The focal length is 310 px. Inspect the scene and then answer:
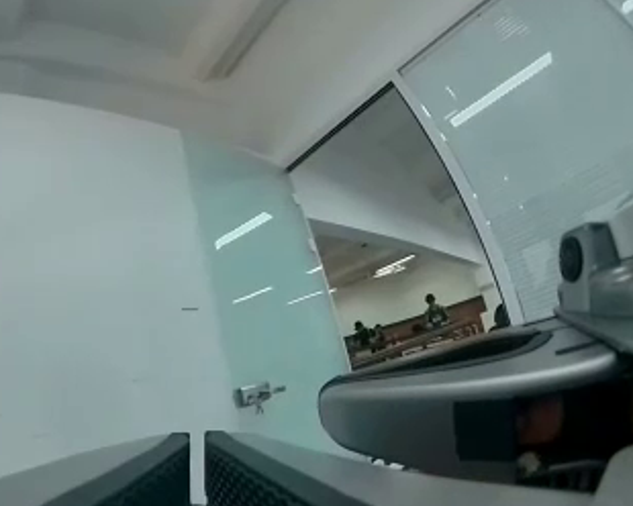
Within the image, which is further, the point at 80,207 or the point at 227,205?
the point at 227,205

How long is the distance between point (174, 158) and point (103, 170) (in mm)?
439

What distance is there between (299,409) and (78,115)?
1801mm

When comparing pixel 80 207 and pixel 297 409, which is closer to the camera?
pixel 80 207

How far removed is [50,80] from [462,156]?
2273 mm

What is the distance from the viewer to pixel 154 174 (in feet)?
4.485

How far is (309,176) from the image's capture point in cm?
262.1

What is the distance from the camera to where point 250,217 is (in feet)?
5.681

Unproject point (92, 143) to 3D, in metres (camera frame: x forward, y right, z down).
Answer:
(1.156, -0.993, -0.557)

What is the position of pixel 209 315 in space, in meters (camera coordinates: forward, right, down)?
(1.288, -0.461, 0.276)

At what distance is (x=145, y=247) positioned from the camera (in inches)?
46.02

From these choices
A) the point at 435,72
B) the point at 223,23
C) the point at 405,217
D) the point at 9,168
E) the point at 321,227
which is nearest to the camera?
the point at 9,168

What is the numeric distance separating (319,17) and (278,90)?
682 mm

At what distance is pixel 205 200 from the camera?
5.040 feet

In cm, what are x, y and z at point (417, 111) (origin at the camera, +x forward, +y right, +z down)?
(163.3, 54.9, -72.3)

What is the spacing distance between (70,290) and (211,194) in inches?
36.25

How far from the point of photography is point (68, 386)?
0.716 meters

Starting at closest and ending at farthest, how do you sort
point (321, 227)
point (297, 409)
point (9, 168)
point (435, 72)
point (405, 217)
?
point (9, 168) → point (297, 409) → point (435, 72) → point (321, 227) → point (405, 217)

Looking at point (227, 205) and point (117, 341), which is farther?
point (227, 205)

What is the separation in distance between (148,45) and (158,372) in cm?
236.6

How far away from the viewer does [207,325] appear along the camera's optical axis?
1256 millimetres

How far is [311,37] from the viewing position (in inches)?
88.05

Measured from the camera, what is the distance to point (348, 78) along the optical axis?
6.802 ft
